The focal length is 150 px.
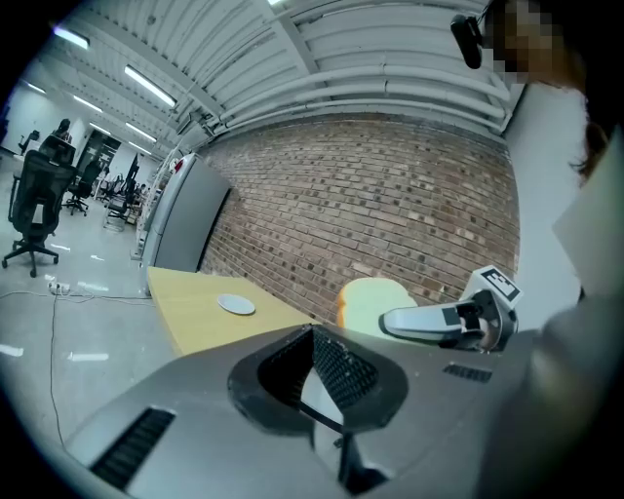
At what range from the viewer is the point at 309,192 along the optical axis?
1133 millimetres

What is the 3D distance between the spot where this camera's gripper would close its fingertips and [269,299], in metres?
0.734

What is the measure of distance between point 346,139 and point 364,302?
4.750ft

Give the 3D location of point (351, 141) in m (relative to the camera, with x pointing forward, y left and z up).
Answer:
(1.093, -0.341, 0.951)

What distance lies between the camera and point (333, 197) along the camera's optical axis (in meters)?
1.040

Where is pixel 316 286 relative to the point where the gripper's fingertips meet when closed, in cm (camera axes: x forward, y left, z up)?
(84.9, -1.8, -18.4)

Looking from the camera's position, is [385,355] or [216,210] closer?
[385,355]

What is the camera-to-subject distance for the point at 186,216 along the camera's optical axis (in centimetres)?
124.0

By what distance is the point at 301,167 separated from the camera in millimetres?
1233

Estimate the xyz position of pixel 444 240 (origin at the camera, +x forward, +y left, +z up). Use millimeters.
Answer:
(702, -780, 60)

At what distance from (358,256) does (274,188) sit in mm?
989

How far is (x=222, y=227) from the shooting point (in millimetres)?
1529

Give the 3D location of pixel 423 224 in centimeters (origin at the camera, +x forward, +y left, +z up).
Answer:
(76.7, -67.8, 15.7)

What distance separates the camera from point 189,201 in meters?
1.216

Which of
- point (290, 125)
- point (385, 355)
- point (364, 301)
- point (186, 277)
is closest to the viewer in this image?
point (385, 355)

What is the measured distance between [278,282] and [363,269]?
0.619 metres

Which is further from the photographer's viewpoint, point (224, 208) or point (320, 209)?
point (224, 208)

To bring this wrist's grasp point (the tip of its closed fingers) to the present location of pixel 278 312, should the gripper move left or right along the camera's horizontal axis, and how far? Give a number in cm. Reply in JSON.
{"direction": "left", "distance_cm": 16.9}

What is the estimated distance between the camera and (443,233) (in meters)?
0.709

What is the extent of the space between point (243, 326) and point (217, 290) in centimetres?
27.6

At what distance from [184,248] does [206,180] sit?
0.768 meters

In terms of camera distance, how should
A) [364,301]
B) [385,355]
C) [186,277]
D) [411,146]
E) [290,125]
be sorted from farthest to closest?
[290,125], [411,146], [186,277], [364,301], [385,355]

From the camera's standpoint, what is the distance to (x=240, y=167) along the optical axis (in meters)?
1.690

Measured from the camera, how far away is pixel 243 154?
5.760 feet

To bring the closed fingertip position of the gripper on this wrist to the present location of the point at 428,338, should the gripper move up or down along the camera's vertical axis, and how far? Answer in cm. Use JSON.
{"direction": "down", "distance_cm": 2.6}

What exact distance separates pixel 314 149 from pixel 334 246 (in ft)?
3.190

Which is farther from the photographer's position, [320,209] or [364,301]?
[320,209]
